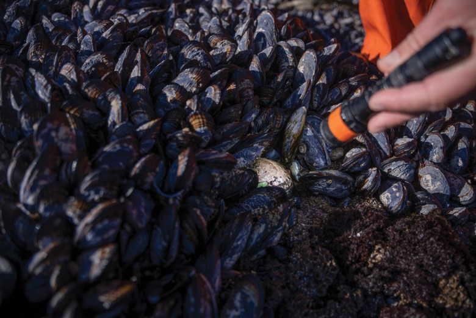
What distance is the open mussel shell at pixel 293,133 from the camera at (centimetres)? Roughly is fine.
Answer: It's roughly 42 centimetres from the lens.
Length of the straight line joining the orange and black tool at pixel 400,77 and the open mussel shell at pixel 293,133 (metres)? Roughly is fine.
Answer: I get 0.16 metres.
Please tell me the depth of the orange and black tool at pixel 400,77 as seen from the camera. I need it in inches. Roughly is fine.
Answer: 11 inches, roughly.
